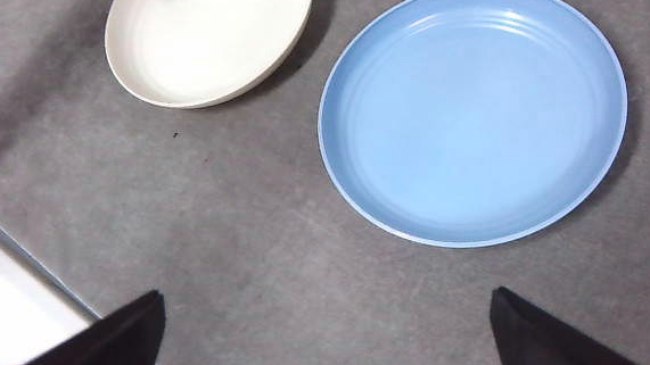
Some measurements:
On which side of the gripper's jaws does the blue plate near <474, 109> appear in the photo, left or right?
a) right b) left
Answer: a
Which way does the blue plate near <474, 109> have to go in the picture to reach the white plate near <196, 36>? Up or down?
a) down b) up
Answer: b
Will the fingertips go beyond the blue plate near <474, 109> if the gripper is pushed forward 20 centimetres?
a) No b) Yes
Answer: a
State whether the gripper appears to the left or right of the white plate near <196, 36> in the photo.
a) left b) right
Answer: b
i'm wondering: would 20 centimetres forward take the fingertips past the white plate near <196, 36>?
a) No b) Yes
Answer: a
